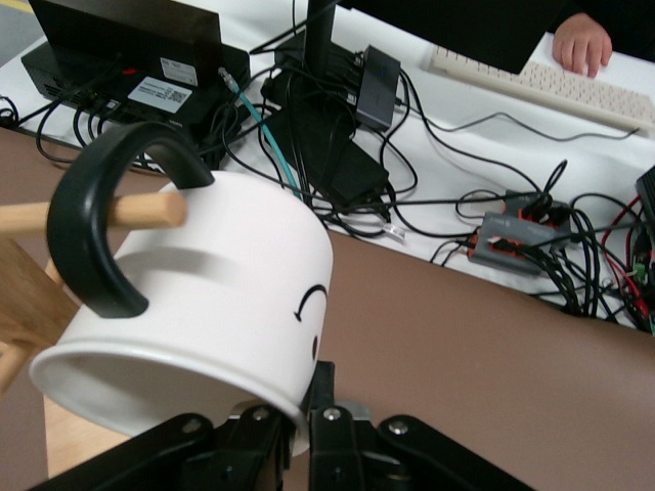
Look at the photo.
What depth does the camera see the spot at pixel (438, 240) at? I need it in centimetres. about 53.7 centimetres
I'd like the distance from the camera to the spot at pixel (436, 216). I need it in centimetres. about 55.9 centimetres
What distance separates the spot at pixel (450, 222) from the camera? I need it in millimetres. about 555 millimetres
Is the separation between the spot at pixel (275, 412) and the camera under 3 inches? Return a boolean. false
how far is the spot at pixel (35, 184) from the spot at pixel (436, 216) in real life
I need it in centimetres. about 52.0 centimetres
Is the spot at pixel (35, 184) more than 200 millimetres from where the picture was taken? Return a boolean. true
